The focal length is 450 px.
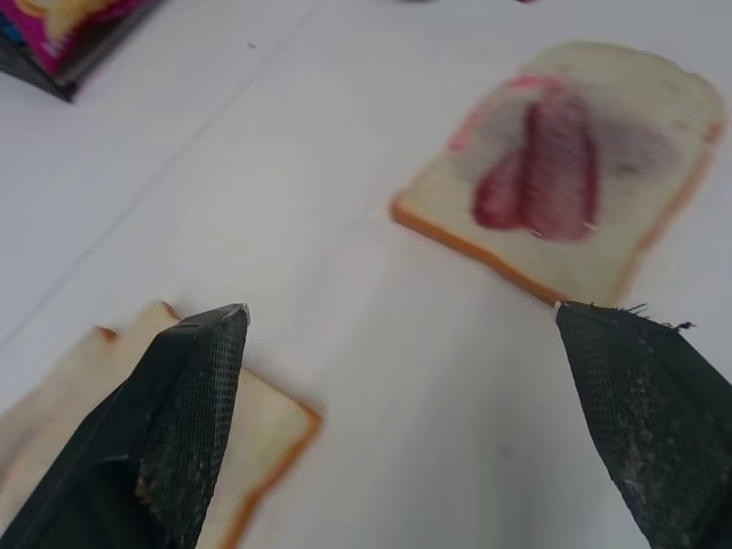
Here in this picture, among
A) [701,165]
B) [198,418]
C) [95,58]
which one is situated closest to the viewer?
[198,418]

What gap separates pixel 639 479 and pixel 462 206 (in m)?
0.15

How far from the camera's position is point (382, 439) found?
182mm

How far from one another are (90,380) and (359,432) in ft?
0.43

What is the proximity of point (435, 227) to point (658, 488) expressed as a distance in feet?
0.51

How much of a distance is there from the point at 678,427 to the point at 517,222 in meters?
0.15

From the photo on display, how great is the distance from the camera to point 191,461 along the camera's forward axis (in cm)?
7.1

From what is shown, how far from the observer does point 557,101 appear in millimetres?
220

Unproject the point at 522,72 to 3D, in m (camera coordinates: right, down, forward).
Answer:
(0.089, -0.118, 0.253)

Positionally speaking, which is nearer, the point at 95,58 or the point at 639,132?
the point at 639,132

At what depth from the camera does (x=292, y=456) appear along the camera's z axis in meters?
0.18

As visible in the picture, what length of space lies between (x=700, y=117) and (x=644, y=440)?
0.20 meters

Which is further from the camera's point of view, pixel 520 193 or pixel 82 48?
pixel 82 48

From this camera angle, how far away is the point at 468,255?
0.21 m

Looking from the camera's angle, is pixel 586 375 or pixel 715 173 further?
pixel 715 173

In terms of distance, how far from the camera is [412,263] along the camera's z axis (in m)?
0.22

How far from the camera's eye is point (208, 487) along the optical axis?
0.253 ft

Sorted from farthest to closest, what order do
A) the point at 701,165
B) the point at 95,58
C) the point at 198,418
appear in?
the point at 95,58
the point at 701,165
the point at 198,418

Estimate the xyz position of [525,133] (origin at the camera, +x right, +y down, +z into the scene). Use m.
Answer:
(0.078, -0.072, 0.218)

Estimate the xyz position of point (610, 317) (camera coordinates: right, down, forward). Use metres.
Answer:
(0.046, 0.007, 0.083)

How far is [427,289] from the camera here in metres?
0.21

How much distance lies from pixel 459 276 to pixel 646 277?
3.04 inches

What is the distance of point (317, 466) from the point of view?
18.4cm
